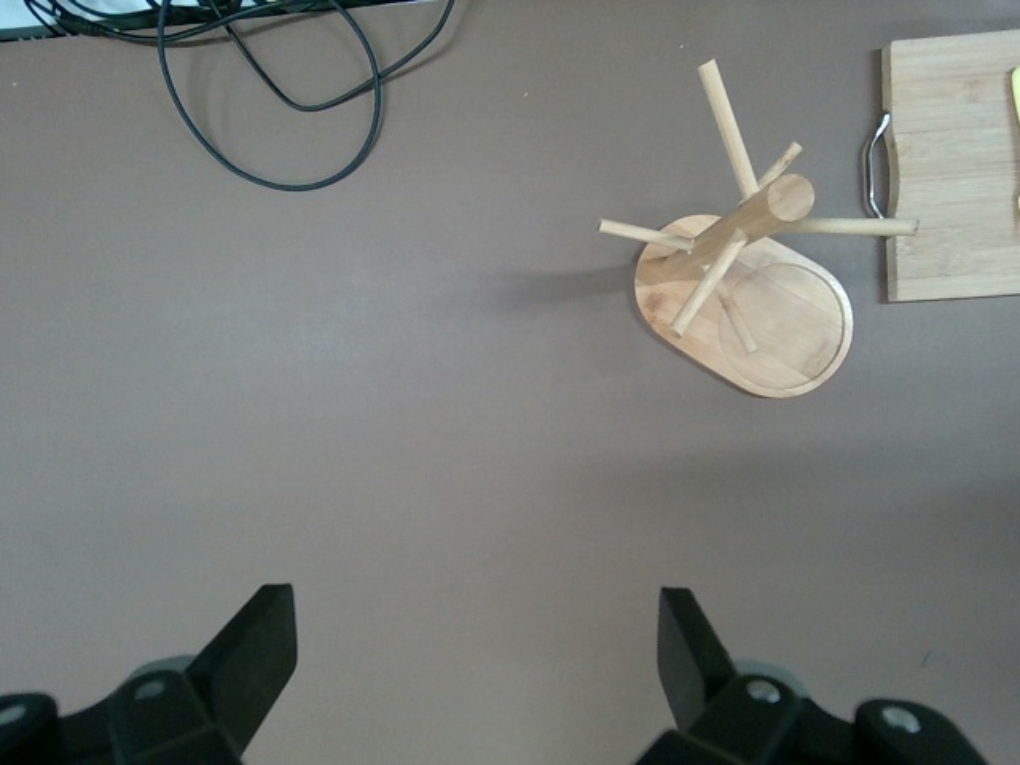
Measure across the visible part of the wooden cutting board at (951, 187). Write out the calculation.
True size: about 23.6 cm
Endpoints: (951, 37), (951, 297)
Apparent size = 297 - 37 = 260 px
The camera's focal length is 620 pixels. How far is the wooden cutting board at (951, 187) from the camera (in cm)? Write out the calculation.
Depth = focal length * true size / apparent size = 620 * 23.6 / 260 = 56.3 cm
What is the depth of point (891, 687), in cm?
61.8
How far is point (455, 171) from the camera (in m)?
0.606
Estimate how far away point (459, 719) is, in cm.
64.0
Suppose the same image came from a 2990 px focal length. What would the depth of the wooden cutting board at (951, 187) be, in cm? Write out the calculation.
Depth = focal length * true size / apparent size = 2990 * 23.6 / 260 = 271.4 cm
